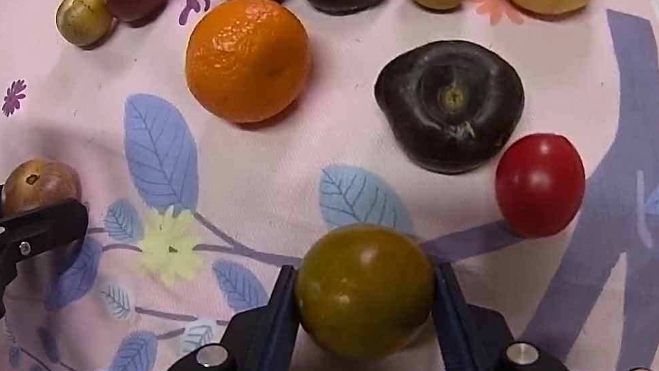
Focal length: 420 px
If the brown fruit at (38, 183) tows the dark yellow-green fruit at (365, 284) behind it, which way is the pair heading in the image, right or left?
left

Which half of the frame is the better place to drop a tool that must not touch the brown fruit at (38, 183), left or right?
right

